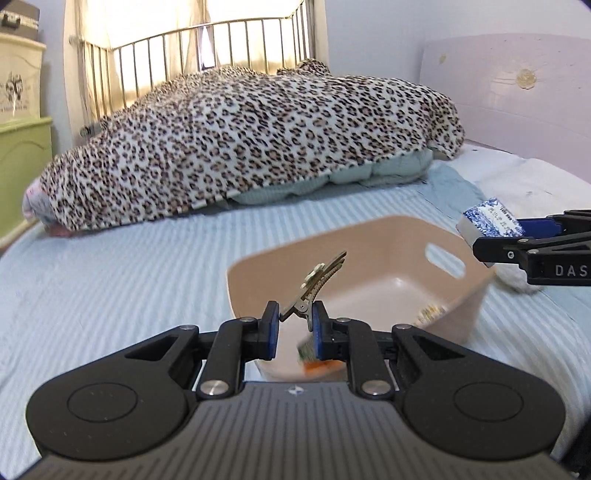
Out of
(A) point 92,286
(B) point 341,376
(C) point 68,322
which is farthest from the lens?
(A) point 92,286

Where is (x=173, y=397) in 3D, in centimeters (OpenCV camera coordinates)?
(-2.9, 3.7, 5.3)

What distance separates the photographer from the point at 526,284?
0.34 metres

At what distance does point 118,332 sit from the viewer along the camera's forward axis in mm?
358

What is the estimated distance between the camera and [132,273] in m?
0.51

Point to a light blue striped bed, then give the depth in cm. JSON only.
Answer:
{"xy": [110, 280], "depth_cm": 48.3}

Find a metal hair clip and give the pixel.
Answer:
(317, 283)

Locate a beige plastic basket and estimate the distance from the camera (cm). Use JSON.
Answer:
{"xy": [373, 236], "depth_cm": 41.2}

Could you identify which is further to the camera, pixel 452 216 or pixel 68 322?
pixel 452 216

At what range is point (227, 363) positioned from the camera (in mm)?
71

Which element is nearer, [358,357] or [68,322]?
[358,357]

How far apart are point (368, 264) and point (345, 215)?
28.4cm

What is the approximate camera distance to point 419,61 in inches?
49.39

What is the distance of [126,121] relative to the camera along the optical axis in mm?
709

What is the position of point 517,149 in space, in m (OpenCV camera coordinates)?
(0.871, -0.359, 0.783)

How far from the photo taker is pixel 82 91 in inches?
42.72

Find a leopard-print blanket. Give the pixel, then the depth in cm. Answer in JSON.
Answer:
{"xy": [252, 143], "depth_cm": 68.9}

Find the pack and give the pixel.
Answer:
(489, 222)

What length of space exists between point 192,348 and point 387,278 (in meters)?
0.40

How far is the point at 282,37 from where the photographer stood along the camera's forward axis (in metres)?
1.61

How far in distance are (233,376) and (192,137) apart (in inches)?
28.57

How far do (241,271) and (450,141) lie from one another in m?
0.86
